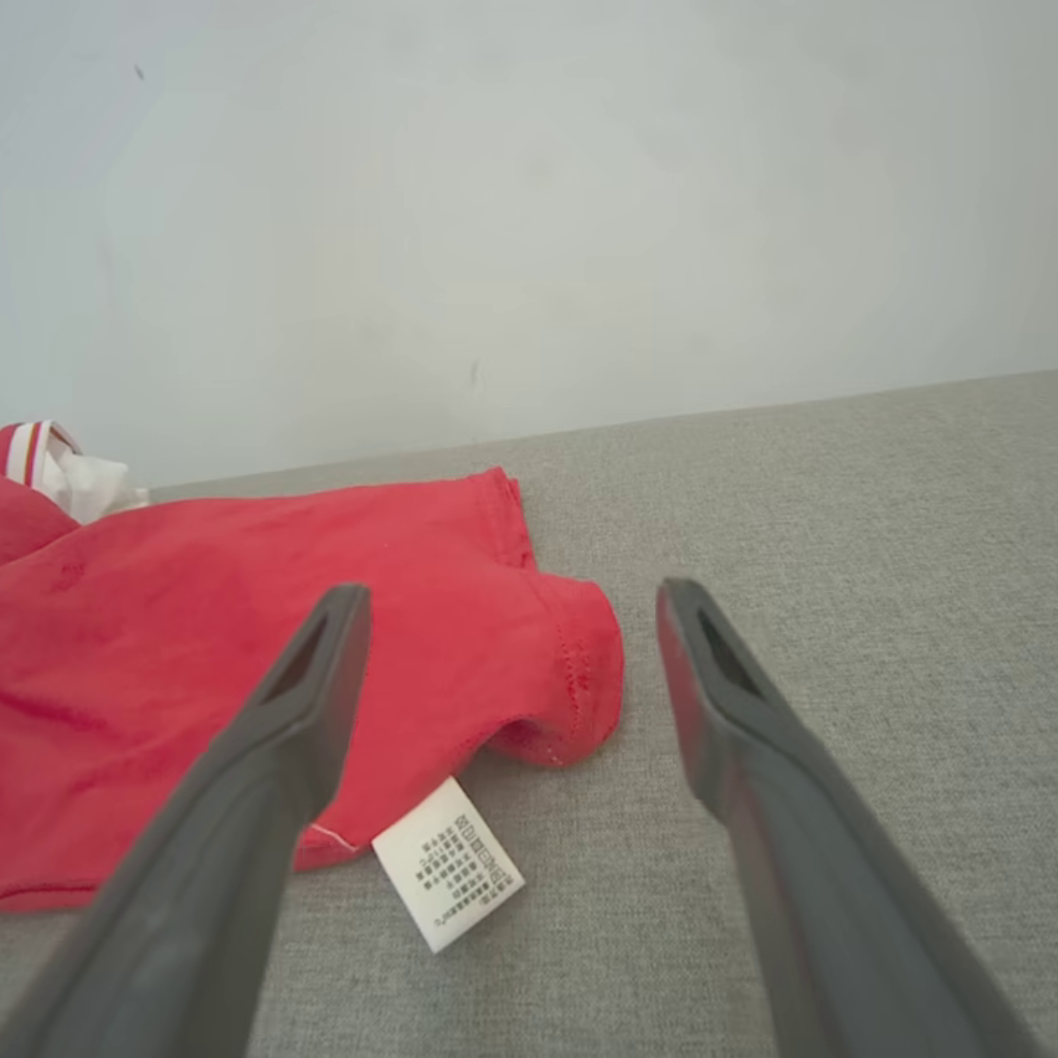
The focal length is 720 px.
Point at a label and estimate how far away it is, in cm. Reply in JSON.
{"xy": [443, 857], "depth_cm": 17.7}
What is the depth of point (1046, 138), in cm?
47.0
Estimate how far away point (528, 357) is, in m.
0.575
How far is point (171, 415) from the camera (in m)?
0.622
